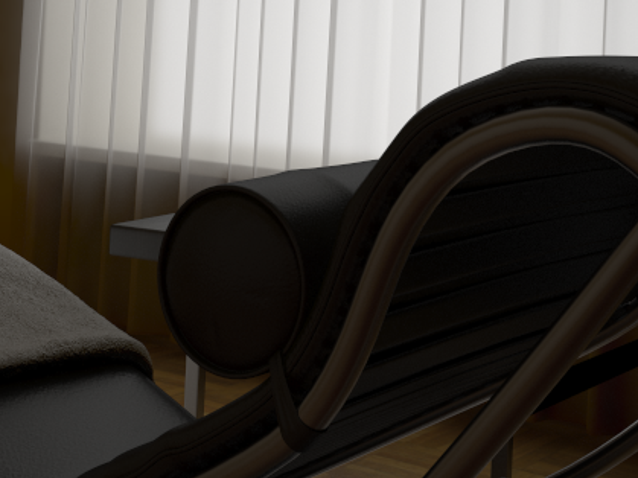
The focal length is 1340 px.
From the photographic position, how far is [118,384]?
168 cm

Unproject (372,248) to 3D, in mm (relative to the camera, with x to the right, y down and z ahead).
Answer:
(33, 6, 838)

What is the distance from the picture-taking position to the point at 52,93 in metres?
3.60

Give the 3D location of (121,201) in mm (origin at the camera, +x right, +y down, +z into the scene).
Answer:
(-505, -97, 3478)

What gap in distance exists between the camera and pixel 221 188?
92cm

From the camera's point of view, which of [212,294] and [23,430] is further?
[23,430]

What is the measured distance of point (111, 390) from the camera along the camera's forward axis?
1.66 metres

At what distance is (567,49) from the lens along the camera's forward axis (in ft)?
8.99

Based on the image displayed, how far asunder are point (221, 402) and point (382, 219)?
2.21 meters

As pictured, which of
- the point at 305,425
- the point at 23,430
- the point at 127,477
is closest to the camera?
the point at 305,425

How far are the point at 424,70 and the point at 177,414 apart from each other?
1.41m

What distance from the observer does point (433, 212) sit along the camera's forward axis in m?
0.88

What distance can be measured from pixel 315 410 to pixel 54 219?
288 cm

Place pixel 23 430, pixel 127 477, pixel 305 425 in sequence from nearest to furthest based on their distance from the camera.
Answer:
pixel 305 425 → pixel 127 477 → pixel 23 430

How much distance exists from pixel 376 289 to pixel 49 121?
9.49ft

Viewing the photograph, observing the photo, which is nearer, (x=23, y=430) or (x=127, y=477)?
(x=127, y=477)

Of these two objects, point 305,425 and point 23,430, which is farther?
point 23,430

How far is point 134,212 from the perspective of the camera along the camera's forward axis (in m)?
3.42

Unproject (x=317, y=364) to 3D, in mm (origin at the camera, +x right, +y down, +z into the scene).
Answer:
(-1, 79, 894)

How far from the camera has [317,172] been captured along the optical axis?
0.98 m

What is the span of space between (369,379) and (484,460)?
15cm

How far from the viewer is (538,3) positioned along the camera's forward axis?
2.74 metres

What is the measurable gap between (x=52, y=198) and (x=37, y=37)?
0.44m
